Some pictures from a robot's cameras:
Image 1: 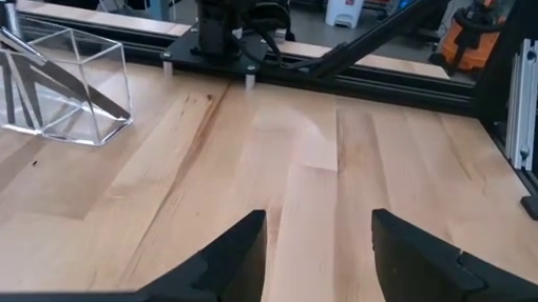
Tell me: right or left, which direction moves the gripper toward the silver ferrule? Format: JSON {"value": "left"}
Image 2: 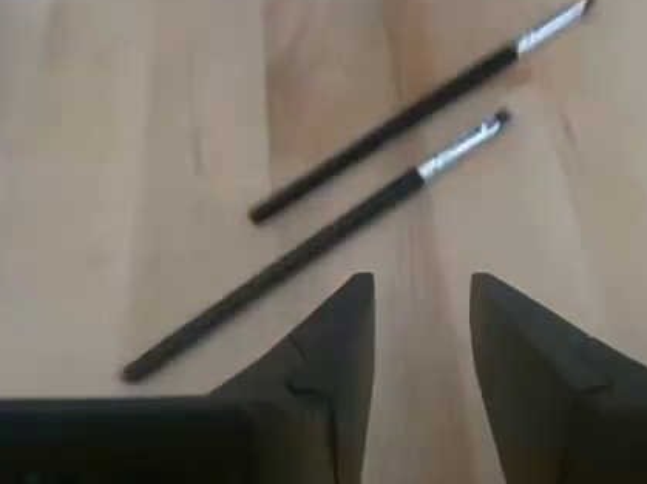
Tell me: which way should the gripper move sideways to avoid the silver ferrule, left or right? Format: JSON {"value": "left"}
